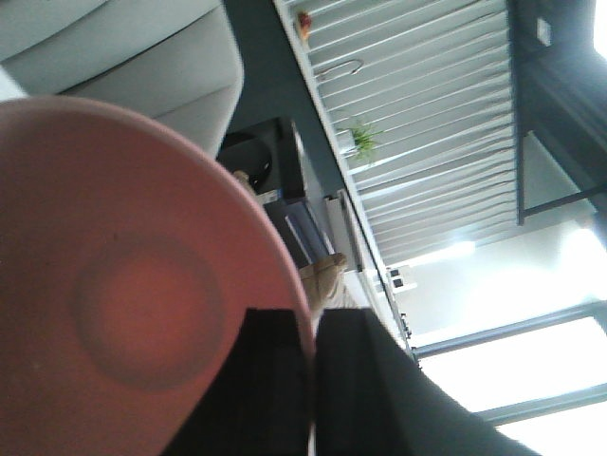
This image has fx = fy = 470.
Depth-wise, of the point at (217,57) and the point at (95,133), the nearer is the point at (95,133).
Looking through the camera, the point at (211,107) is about 1029 mm away.
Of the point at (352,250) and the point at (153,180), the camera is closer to the point at (153,180).
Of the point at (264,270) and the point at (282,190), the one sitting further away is the point at (282,190).
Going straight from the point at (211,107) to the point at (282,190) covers 834 mm.
